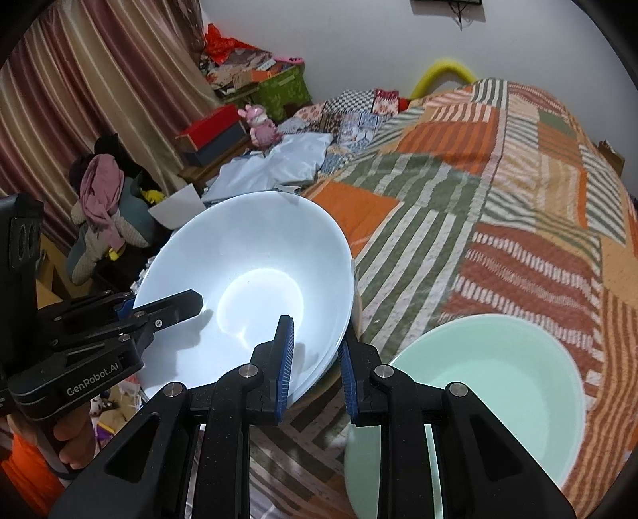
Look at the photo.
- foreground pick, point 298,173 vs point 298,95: point 298,173
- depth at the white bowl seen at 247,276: 172 mm
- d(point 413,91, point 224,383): 1688 mm
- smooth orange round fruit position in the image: can't see any smooth orange round fruit
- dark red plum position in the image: no dark red plum in this image
